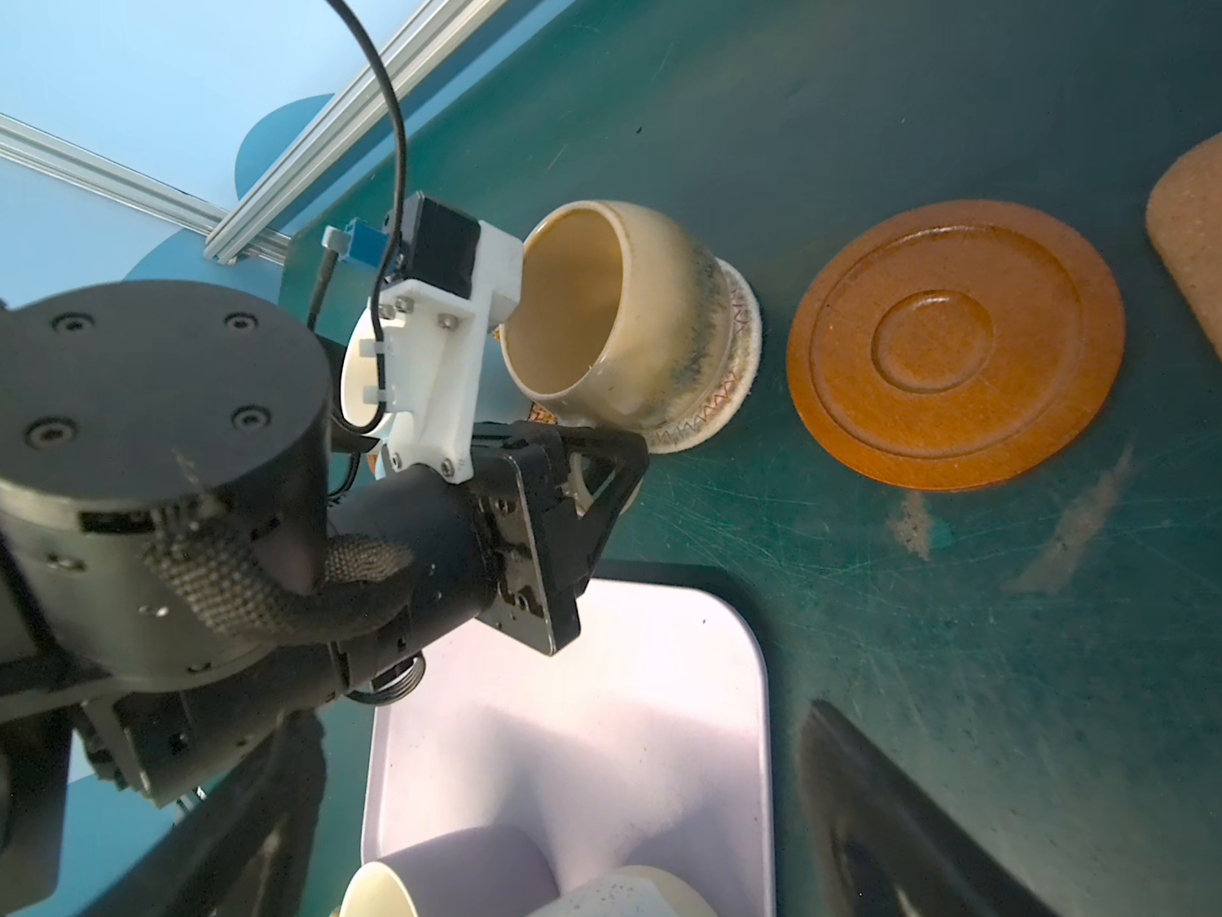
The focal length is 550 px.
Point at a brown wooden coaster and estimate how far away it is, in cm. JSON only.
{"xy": [959, 324], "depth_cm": 21.6}
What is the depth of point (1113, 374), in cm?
18.2
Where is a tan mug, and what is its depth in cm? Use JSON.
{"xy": [633, 327], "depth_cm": 21.7}
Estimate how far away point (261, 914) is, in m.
0.07
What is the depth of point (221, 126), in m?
0.64
